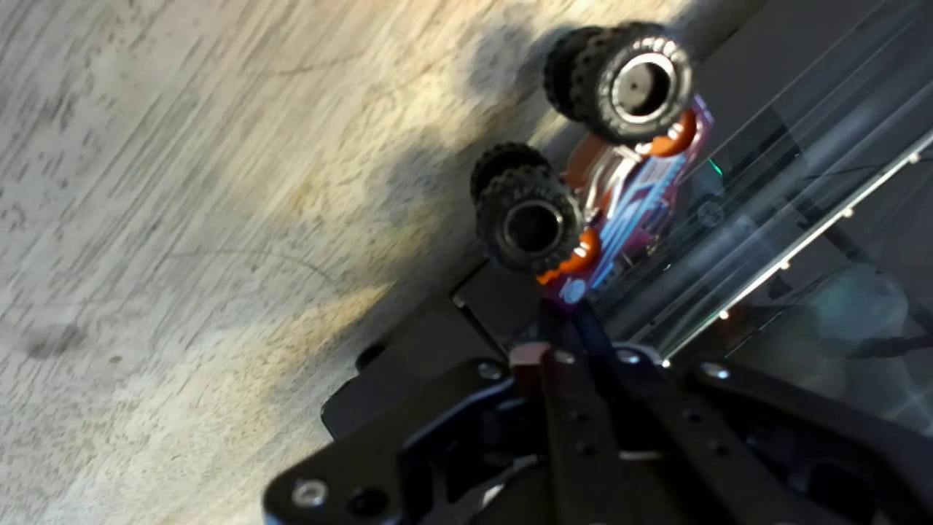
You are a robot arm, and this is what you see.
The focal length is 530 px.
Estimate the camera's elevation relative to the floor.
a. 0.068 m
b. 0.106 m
b
